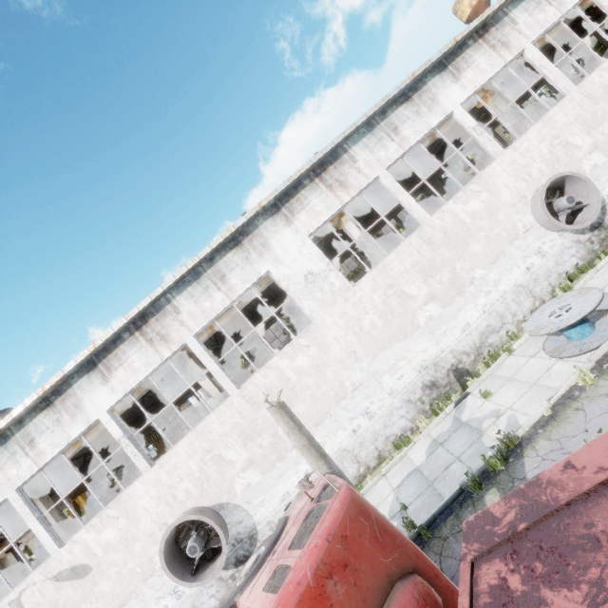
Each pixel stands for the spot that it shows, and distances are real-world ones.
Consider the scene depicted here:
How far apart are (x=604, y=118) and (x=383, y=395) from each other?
14.2 metres

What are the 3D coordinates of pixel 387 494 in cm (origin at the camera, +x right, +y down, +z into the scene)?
(254, 582, 928)

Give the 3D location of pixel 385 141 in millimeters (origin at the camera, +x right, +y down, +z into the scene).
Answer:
(3225, -6469, 12070)

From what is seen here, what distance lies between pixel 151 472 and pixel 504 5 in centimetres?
2300

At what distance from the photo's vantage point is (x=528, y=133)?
1211 centimetres

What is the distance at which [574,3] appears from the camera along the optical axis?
12.7 metres

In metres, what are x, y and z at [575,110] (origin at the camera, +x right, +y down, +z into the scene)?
(10.89, -7.76, 12.20)

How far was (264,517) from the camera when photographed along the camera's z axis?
10727mm

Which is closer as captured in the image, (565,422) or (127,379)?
(565,422)

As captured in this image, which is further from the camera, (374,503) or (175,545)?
(175,545)

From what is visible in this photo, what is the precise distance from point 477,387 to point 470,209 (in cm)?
669

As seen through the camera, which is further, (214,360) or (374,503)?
(214,360)

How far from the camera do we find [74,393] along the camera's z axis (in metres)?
11.1

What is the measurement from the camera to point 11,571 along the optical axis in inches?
1081

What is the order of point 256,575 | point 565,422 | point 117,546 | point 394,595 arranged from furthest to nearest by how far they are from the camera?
point 117,546
point 565,422
point 256,575
point 394,595

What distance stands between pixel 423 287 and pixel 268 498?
9513 millimetres

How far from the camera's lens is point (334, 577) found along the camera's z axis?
3.64 m

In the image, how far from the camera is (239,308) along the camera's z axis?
1434 centimetres

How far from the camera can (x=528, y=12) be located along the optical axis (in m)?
12.6

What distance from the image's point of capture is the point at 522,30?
41.1ft

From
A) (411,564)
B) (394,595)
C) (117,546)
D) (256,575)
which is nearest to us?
(394,595)

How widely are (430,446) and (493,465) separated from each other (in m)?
2.65

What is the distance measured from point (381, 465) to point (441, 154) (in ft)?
104
